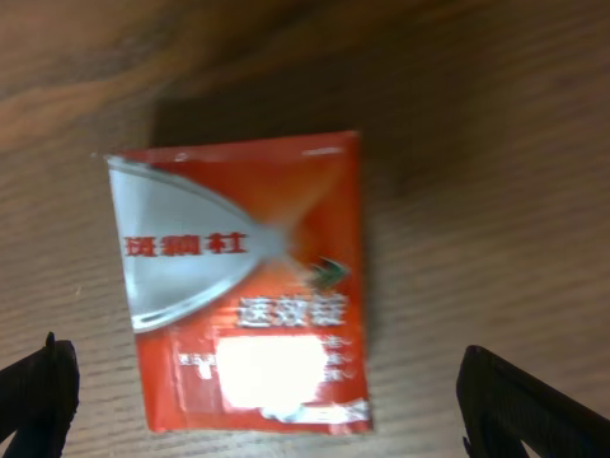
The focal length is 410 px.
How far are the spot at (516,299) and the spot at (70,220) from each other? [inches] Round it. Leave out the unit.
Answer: 6
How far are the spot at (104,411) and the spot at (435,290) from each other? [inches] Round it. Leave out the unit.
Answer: 5
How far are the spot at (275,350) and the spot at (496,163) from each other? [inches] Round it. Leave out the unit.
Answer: 4
